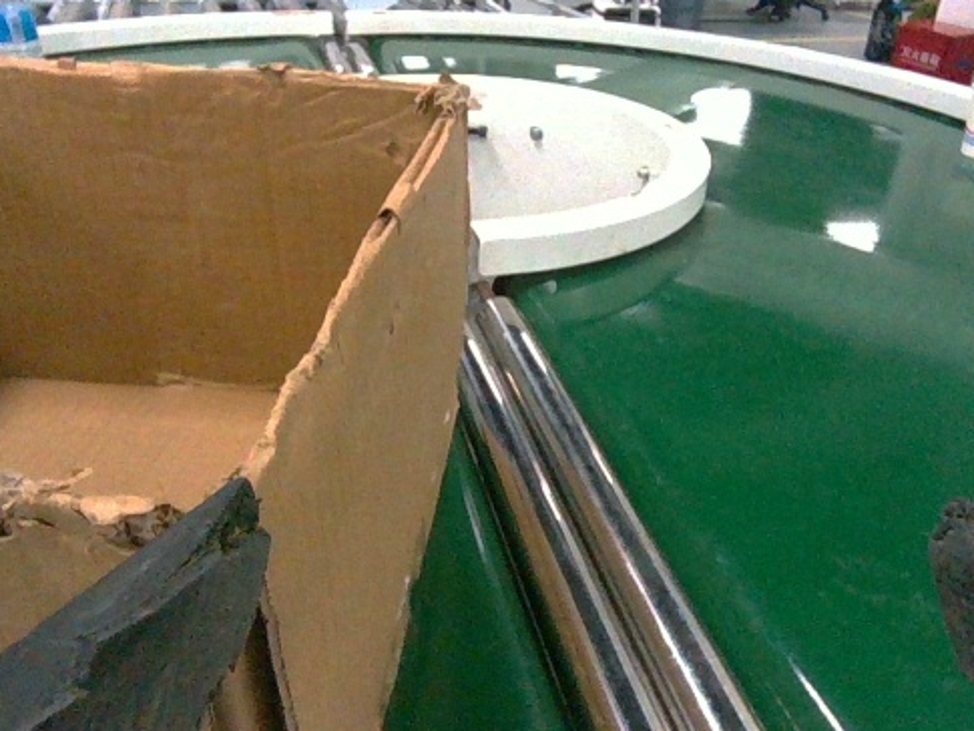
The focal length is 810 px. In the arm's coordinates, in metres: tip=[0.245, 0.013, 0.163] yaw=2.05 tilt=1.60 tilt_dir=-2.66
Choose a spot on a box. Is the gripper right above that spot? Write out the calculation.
Box: pixel (159, 280)
Spot straight below the gripper: below the picture
Gap right in the picture ~ -0.217 m
Gap up in the picture ~ 0.337 m
Picture right, in the arm's axes = (cos(yaw), sin(yaw)) = (cos(2.05), sin(2.05)) = (-0.461, 0.887)
Picture up, in the arm's axes = (-sin(yaw), cos(yaw)) = (-0.887, -0.461)
Move = gap right * picture right + gap up * picture up = -0.217 * (-0.461, 0.887) + 0.337 * (-0.887, -0.461) = (-0.199, -0.348) m
Target = tip + move = (0.245, 0.013) + (-0.199, -0.348) = (0.046, -0.335) m
Distance to move = sqrt((-0.199)**2 + (-0.348)**2) = 0.401 m
Lined up (within 0.02 m)? 0.401 >= 0.02, so no
